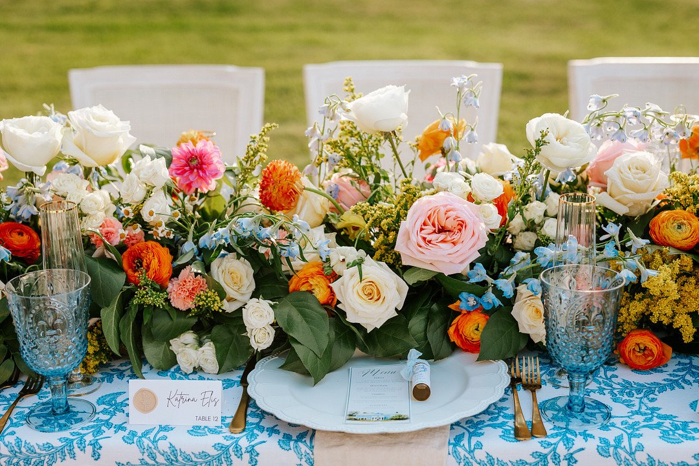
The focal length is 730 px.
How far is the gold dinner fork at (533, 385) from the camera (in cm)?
120.9
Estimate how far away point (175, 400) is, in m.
1.17
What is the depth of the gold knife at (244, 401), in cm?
115.9
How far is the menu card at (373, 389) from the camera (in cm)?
118.7
